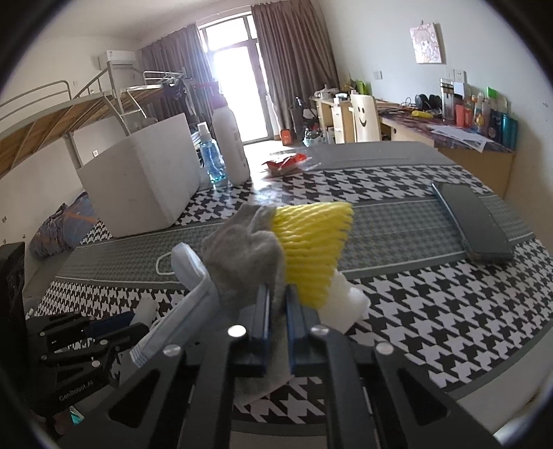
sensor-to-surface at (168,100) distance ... 294.5 cm
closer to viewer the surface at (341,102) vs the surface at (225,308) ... the surface at (225,308)
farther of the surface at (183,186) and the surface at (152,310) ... the surface at (183,186)
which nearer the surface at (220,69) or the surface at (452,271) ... the surface at (452,271)
